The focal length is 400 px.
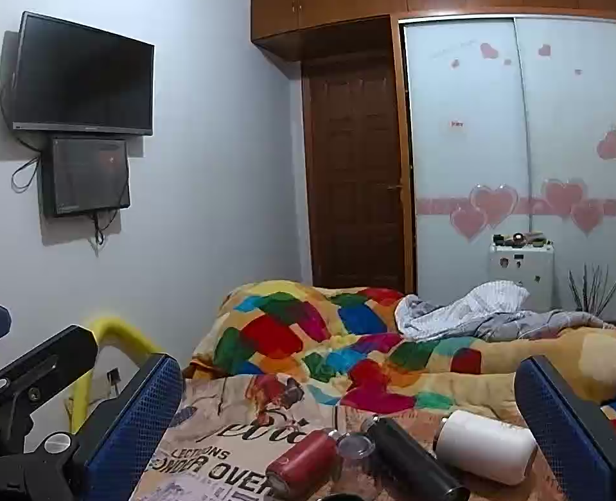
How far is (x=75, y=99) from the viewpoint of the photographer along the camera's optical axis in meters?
1.248

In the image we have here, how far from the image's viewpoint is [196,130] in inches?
82.07

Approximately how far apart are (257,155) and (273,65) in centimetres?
79.6

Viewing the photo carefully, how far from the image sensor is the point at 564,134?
1.878m

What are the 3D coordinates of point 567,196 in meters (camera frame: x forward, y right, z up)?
(1.933, 1.493, 0.313)

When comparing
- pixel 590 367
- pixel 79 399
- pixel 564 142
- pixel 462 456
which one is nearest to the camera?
pixel 462 456

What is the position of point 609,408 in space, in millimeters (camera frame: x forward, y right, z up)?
(602, 618, -335)

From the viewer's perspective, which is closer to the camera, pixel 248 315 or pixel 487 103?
pixel 248 315

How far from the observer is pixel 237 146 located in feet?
8.112

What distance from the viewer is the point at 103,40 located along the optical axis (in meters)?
1.324

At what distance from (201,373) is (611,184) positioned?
91.04 inches

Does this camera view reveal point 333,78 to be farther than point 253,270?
Yes

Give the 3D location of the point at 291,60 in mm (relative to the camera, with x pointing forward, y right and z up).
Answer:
(3032, -158, 1573)

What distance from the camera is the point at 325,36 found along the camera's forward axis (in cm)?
251.0

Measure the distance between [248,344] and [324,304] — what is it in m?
0.343

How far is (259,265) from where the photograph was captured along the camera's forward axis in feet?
8.977

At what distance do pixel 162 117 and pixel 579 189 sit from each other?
91.22 inches

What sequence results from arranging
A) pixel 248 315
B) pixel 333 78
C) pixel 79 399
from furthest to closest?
pixel 333 78 → pixel 79 399 → pixel 248 315

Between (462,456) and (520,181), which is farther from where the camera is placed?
(520,181)

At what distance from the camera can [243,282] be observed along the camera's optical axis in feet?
8.363

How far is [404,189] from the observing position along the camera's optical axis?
7.560 feet

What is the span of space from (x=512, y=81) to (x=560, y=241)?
38.94 inches

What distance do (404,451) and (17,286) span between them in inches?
52.31
